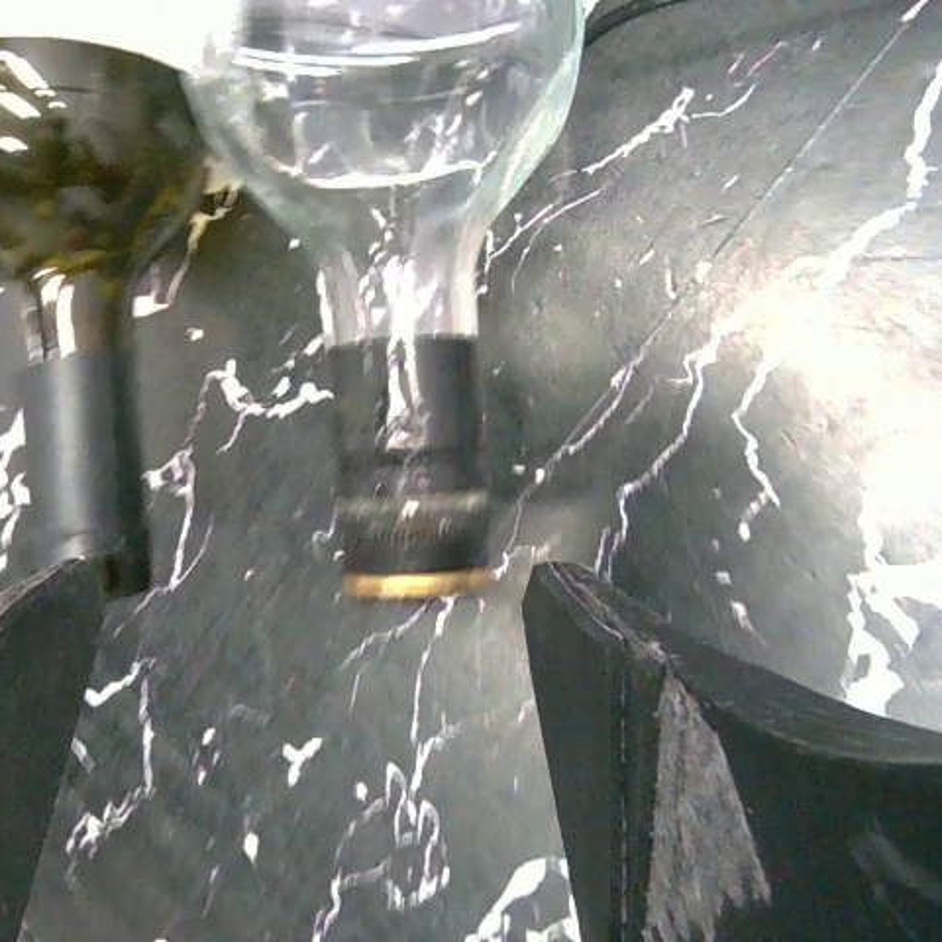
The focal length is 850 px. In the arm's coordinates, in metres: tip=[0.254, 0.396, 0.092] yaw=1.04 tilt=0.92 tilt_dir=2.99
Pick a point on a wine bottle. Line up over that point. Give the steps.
Wine bottle: pixel (48, 156)
Where the gripper would land: (339, 572)
Offset right in the image ≈ -0.070 m
Offset up in the image ≈ 0.086 m
Image right, in the arm's axes = (cos(yaw), sin(yaw)) = (cos(1.04), sin(1.04)) = (0.506, 0.862)
Image up, in the arm's axes = (-sin(yaw), cos(yaw)) = (-0.862, 0.506)
Move = offset right × image right + offset up × image up = -0.070 × (0.506, 0.862) + 0.086 × (-0.862, 0.506) = (-0.110, -0.017) m
Goal = tip + move = (0.254, 0.396) + (-0.110, -0.017) = (0.144, 0.379) m
Length of the move = √((-0.110)² + (-0.017)²) = 0.111 m
Lined up before the move (within 0.02 m)? 0.111 ≥ 0.02, so no
